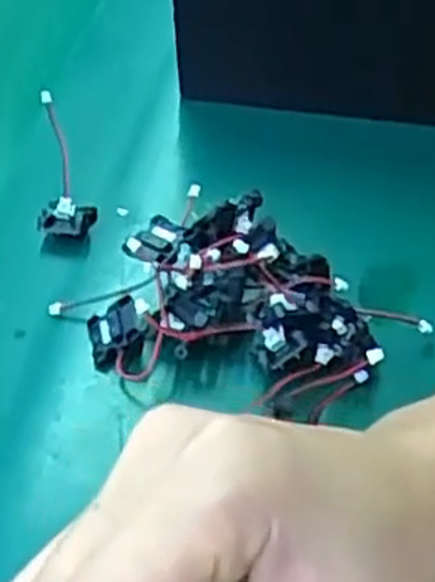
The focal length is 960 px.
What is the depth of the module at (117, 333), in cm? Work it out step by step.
Endpoints: (127, 294), (127, 365)
True span ≈ 2.7 cm
Span in pixels = 365 - 294 = 71 px
Distance from the camera = focal length × true span / span in pixels = 960 × 2.7 / 71 = 36.5 cm
